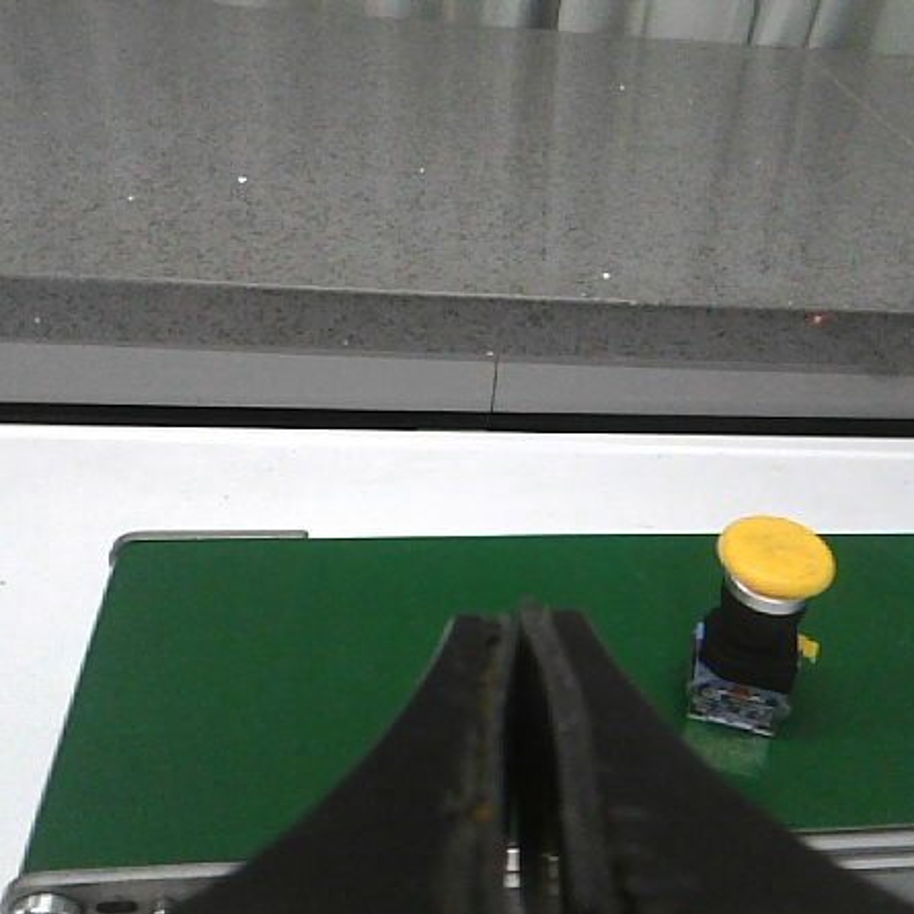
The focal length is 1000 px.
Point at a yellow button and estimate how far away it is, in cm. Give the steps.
Pixel: (777, 555)
Edges: (719, 538), (832, 576)
Apparent size = sqrt((832 - 719)^2 + (576 - 538)^2) = 119 px
Physical size: about 3.8 cm
Distance = focal length * physical size / apparent size = 1000 * 3.8 / 119 = 31.9 cm
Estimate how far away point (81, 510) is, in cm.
53.7
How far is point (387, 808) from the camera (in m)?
0.07
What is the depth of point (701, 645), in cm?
36.1
